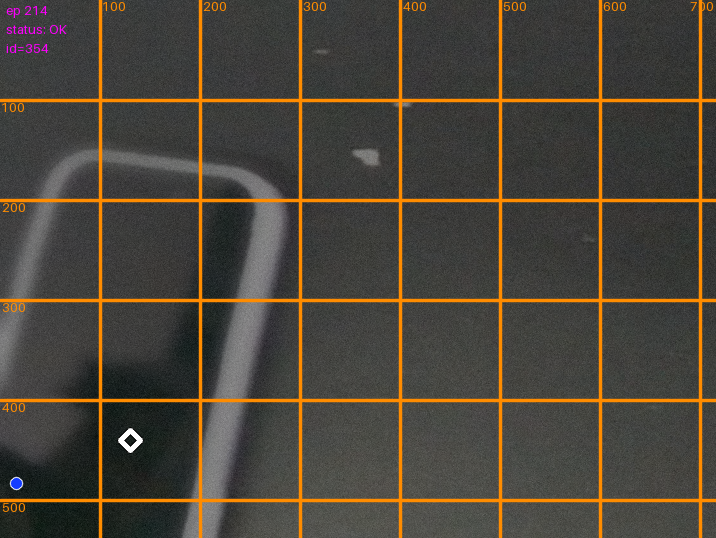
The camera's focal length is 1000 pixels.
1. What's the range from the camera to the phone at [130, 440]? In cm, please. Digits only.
28.2
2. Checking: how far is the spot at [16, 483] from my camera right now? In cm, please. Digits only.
29.3
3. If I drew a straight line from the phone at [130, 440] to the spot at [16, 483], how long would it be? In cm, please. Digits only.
3.7
